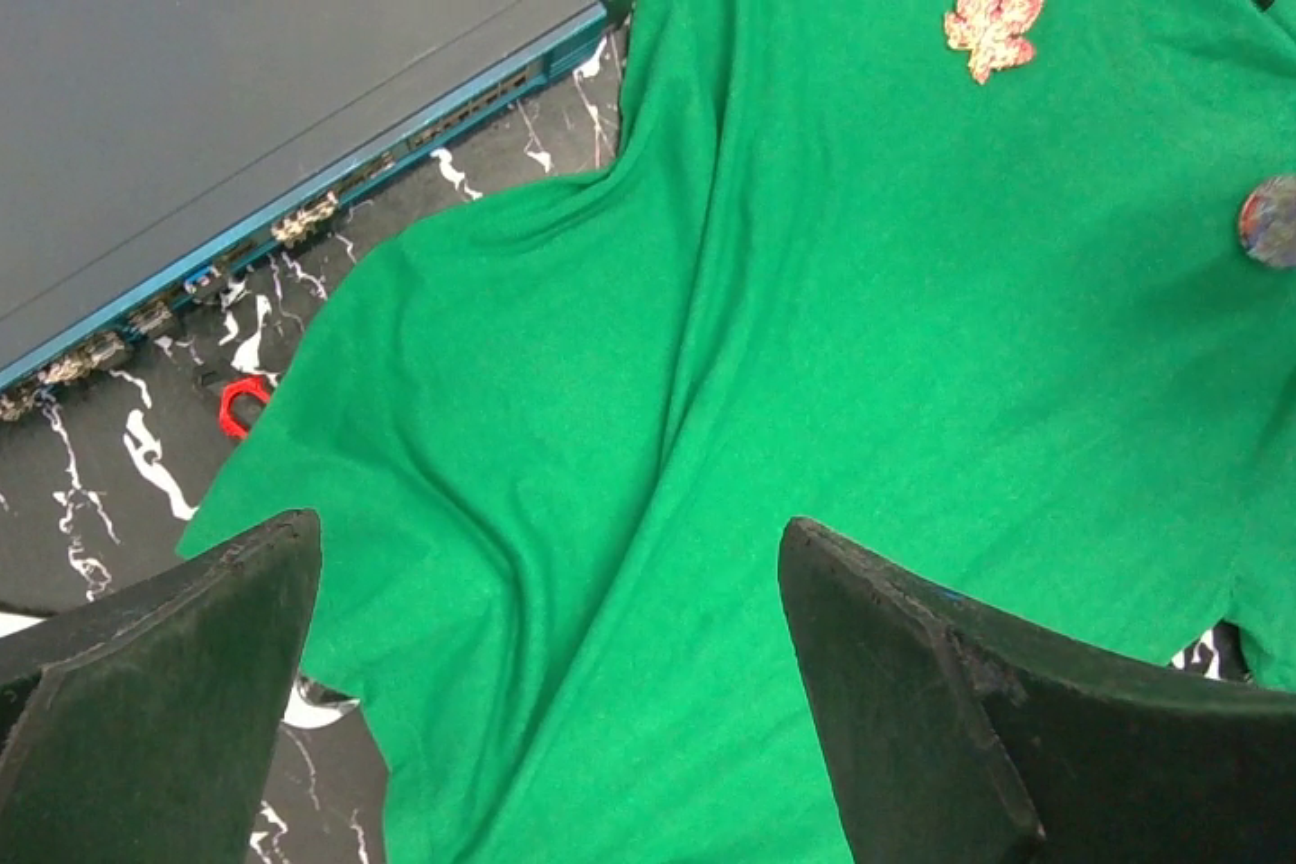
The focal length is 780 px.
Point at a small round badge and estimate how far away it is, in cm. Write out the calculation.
Location: (1286, 215)
Endpoints: (1284, 175), (1284, 267)
Span in pixels = 267 - 175 = 92 px
Physical span ≈ 4.3 cm
Depth = focal length * physical span / span in pixels = 780 * 4.3 / 92 = 36.5 cm
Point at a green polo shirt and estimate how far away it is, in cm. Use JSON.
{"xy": [893, 314], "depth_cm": 35.6}
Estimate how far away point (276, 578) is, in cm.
12.8
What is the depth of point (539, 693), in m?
0.348
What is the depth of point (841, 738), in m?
0.118
